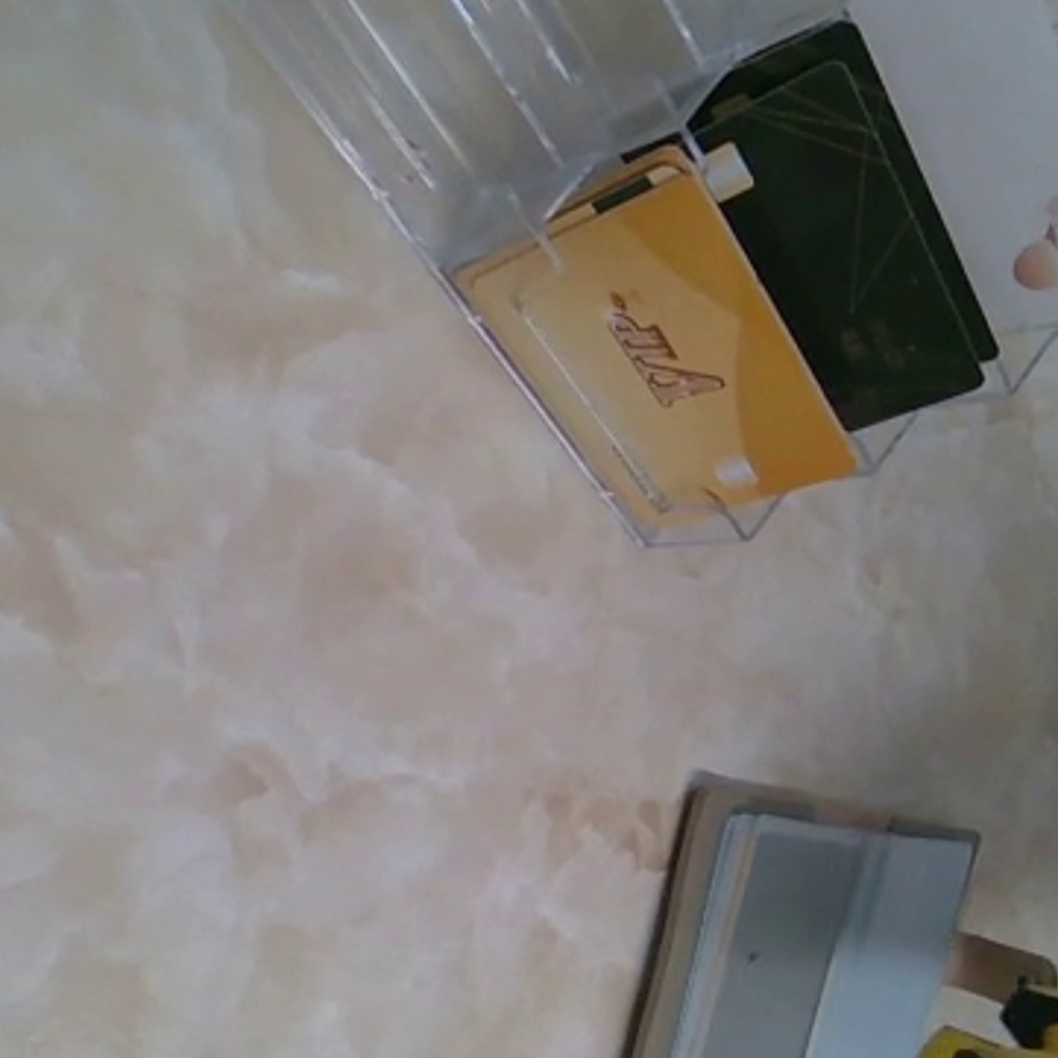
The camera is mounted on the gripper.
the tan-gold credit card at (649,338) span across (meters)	0.06
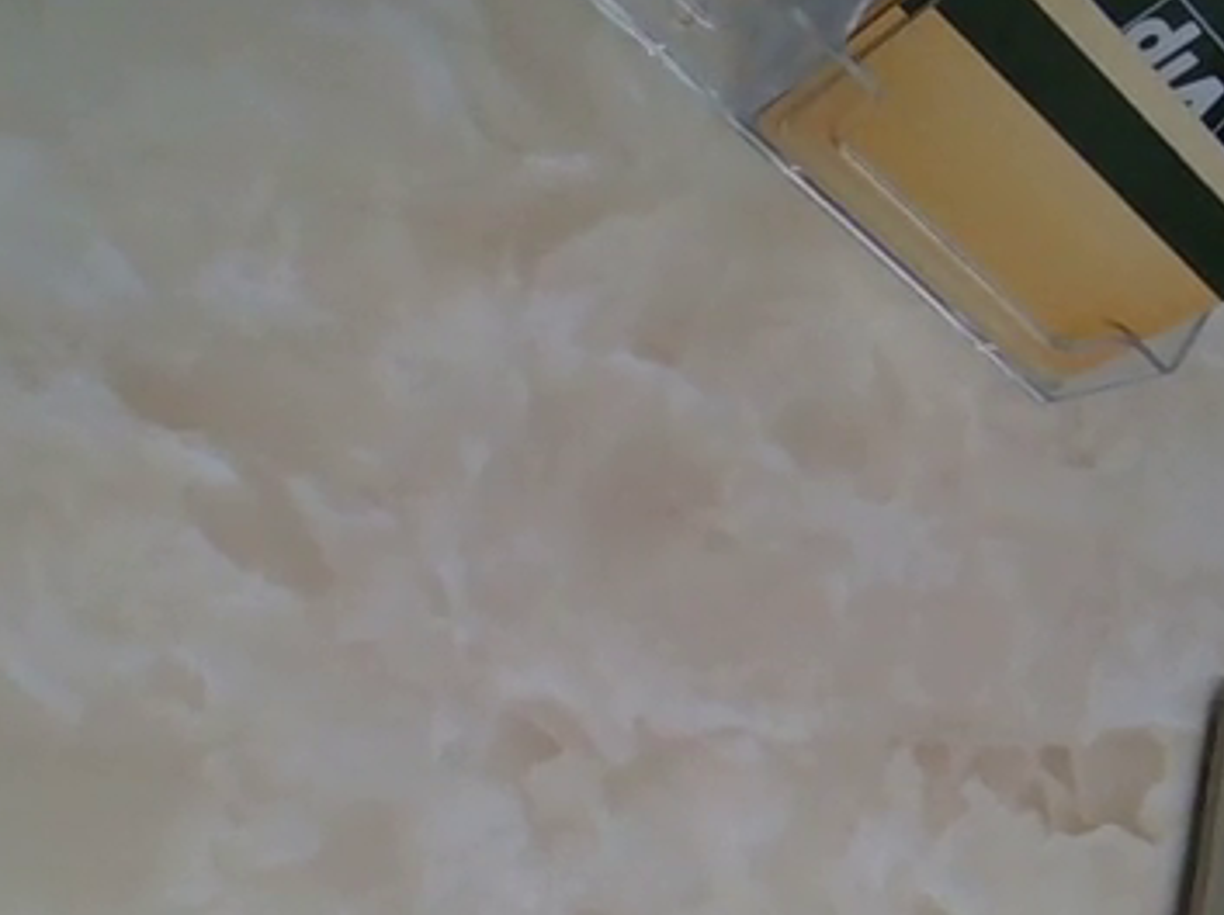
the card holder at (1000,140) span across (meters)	0.06
